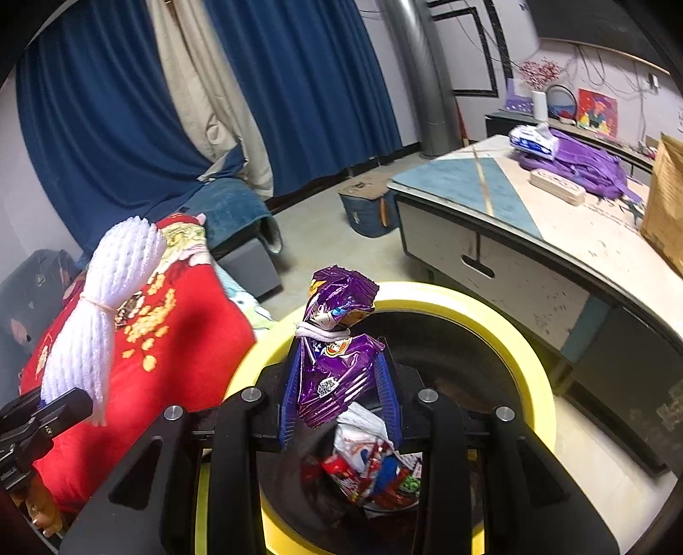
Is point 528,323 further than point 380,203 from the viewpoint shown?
No

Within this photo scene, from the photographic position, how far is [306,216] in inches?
67.29

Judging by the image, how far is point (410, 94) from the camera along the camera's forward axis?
1.807m

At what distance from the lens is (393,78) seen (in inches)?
66.05

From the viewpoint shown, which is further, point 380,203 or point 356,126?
point 356,126

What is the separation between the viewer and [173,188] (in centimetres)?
141.0

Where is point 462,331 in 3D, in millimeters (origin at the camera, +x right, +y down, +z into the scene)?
(118, 48, 229)

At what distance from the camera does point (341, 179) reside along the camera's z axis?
6.652ft

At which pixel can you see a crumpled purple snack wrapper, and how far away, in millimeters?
(337,354), 104 millimeters

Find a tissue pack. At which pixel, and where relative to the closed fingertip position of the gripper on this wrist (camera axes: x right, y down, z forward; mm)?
[534, 143], offset (563, -434, 394)

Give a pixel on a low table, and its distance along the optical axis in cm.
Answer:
[555, 239], 35.4 cm

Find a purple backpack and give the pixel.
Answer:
[585,167]

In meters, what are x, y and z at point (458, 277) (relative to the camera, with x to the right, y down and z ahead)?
(0.331, -0.009, 0.677)

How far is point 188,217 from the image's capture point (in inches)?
24.62

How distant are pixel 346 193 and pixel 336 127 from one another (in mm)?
865

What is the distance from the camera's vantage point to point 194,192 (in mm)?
1346

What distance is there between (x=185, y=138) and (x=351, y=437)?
179.2 cm

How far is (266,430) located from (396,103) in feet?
7.819

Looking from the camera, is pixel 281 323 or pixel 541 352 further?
pixel 541 352

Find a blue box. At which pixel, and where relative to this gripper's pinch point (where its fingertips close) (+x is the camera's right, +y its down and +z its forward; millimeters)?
(367, 209), offset (130, -369, 1063)

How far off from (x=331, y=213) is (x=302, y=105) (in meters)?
0.835

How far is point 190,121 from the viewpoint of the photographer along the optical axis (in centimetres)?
119.1
